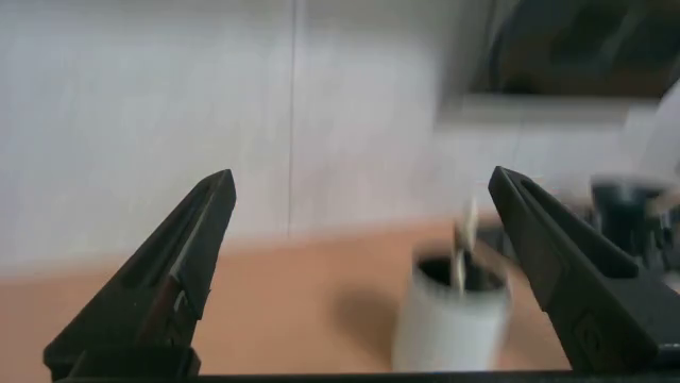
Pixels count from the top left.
Has pixel <491, 126> got more than 0.7 metres of space between it and the camera?
Answer: Yes
depth from camera for pixel <358, 207>
Answer in meters. Round it.
Answer: 1.05 metres
What's the camera's distance to pixel <449, 215>, in meters? Round it.
Answer: 1.14 metres
In this picture, how far from the camera is pixel <262, 219>, in meters? Round it.
Answer: 0.94 metres
